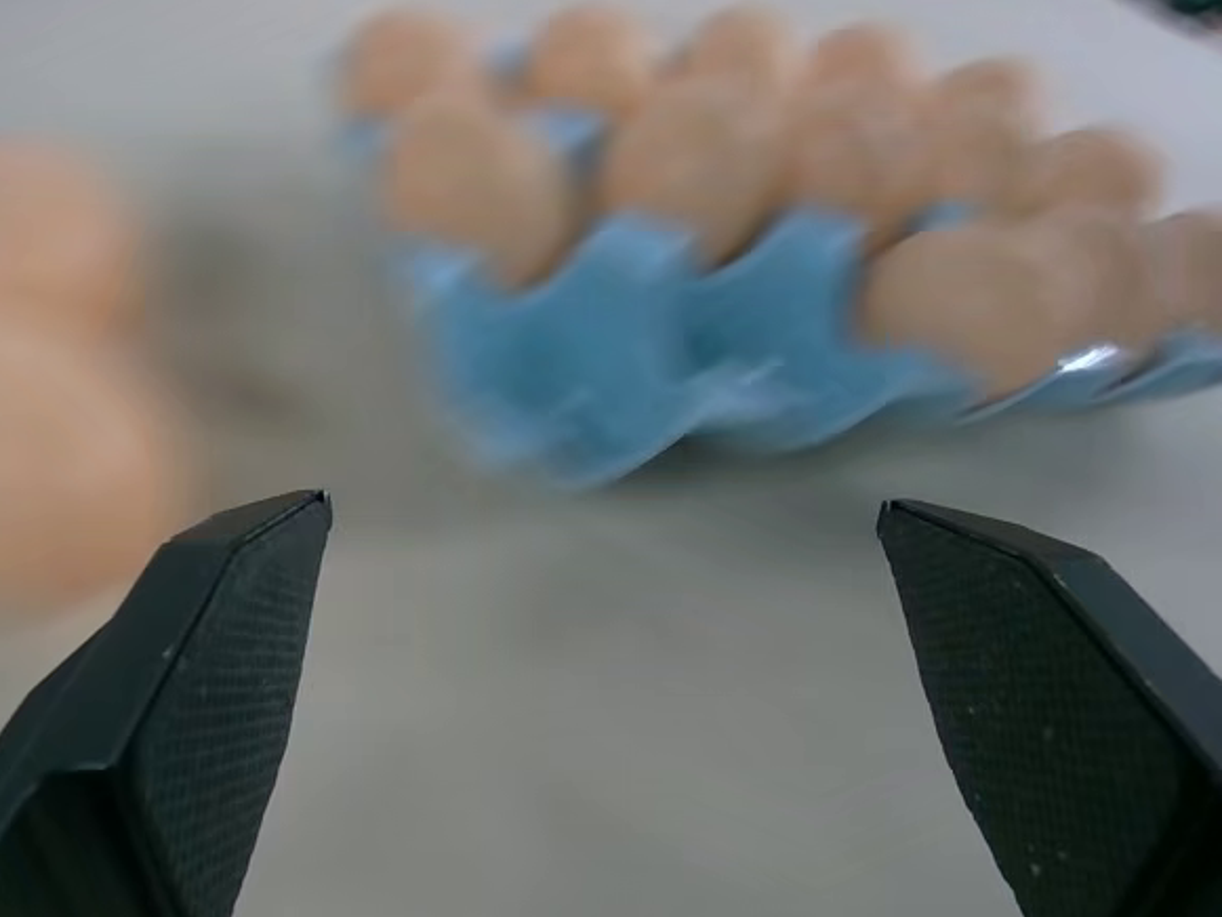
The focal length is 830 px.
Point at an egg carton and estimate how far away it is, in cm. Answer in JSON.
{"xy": [575, 377], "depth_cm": 17.2}
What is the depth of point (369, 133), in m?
0.20
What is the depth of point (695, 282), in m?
0.19
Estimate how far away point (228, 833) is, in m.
0.07
